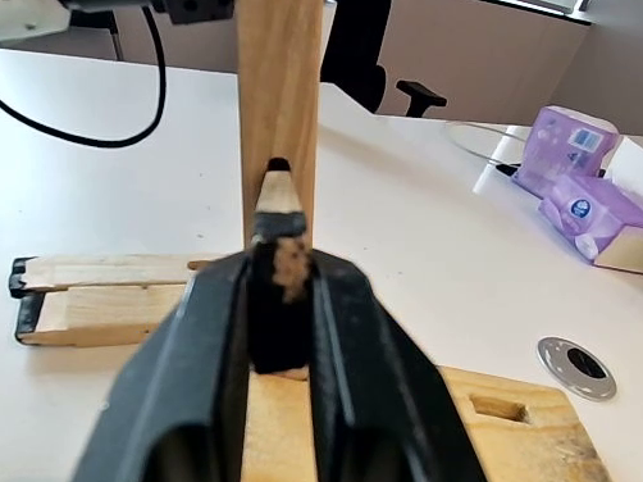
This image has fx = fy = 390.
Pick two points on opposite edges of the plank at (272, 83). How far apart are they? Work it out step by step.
Actual size ≈ 2.4 cm
Edge pixels: (240, 83), (318, 83)
Apparent size = 318 − 240 = 78 px
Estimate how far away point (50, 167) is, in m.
0.39
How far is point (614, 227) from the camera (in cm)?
42.2
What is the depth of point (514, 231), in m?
0.47
